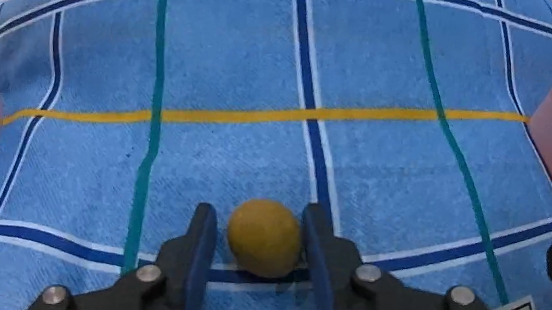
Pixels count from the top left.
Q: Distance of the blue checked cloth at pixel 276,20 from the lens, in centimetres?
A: 16.7 cm.
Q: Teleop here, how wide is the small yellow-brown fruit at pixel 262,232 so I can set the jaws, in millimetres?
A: Probably around 25 mm.
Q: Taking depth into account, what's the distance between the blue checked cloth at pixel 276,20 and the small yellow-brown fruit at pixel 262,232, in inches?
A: roughly 4.5 in
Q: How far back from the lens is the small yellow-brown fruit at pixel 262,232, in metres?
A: The depth is 0.100 m.
